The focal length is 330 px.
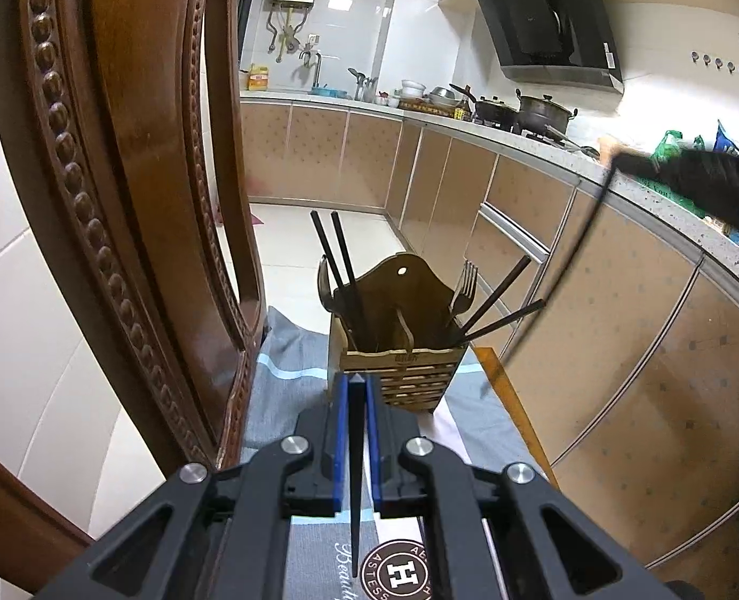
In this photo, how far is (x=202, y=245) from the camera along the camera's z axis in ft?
0.773

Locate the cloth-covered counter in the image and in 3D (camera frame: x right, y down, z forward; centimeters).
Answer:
(296, 365), at (-10.2, 9.3, 45.1)

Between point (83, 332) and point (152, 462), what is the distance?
750 mm

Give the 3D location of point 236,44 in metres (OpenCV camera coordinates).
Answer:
(-0.142, -0.282, 0.256)

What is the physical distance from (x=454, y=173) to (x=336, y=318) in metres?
1.212

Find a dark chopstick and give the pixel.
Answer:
(355, 472)

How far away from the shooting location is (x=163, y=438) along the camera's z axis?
0.156 m

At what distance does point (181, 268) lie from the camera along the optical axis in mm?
195

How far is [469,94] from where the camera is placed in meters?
1.396

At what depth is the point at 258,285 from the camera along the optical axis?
40.2cm

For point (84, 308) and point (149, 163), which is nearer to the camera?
point (84, 308)

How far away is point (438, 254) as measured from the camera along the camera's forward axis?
4.885 feet

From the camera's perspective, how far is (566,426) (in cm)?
68.6

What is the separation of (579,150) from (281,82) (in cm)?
213.1

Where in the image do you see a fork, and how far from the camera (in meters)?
(464, 289), 0.368 meters

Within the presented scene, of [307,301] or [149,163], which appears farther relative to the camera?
[307,301]

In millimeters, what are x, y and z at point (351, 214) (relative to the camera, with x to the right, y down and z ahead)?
(-125, -604, 2255)

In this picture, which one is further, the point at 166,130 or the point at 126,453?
the point at 126,453

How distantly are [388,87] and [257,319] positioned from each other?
87.35 inches

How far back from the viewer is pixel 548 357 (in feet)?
2.594
